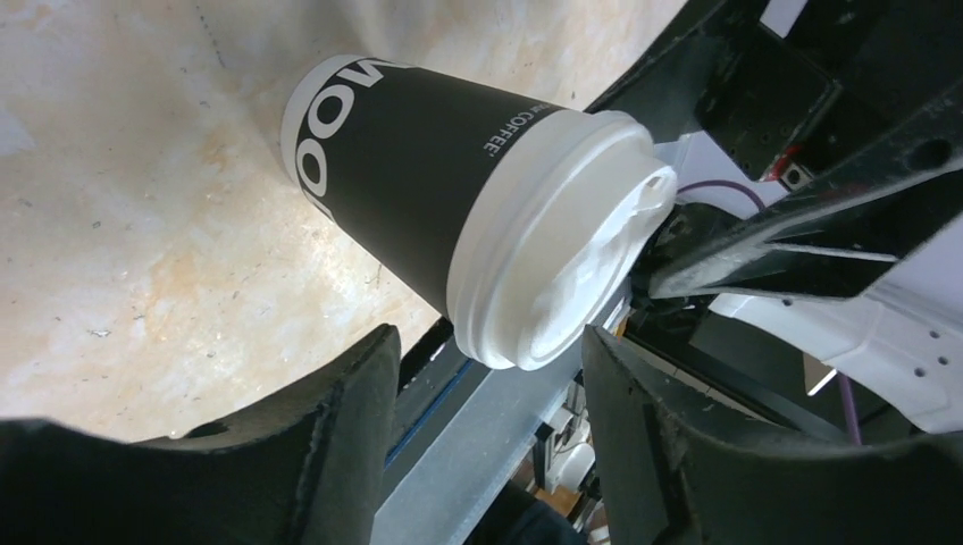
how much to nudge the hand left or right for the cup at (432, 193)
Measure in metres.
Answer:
0.015 left
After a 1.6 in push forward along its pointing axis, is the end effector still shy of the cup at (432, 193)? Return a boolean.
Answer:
False
